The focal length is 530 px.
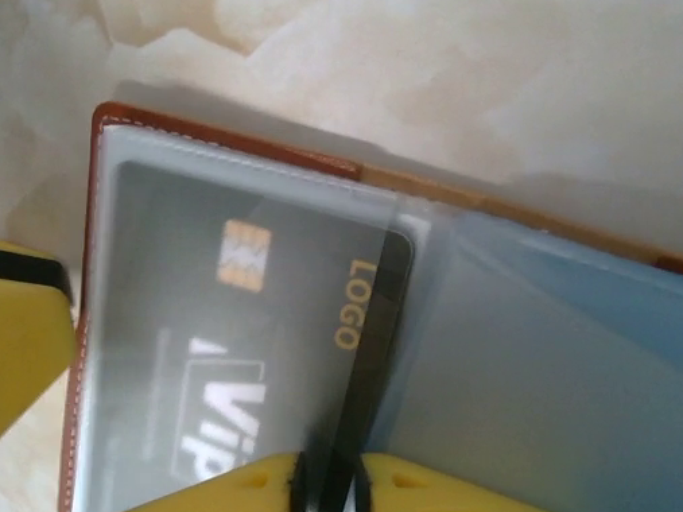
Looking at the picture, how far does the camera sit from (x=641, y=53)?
0.070 metres

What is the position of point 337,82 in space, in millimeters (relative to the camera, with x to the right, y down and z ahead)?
(-1, -29, 89)

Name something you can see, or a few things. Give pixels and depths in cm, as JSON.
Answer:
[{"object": "dark grey credit card", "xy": [248, 342], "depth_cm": 9.6}]

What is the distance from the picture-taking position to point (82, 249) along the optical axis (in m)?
0.123

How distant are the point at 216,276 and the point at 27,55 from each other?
0.075 m

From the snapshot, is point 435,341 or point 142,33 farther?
point 142,33

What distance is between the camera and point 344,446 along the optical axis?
0.093m

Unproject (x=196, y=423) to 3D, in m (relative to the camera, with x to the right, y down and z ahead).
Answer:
(-0.029, 0.034, 0.104)

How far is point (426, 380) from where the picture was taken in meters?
0.080

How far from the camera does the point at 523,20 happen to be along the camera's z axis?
7.5 centimetres

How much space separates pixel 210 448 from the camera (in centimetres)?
10.4

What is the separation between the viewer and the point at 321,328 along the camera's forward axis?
3.54 inches

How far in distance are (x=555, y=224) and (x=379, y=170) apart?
0.028 metres

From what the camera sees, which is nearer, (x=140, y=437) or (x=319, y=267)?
(x=319, y=267)

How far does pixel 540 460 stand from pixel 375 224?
0.137 feet

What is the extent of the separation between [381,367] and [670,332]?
0.136ft

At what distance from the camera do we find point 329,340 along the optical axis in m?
0.090

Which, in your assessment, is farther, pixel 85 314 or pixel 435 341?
pixel 85 314
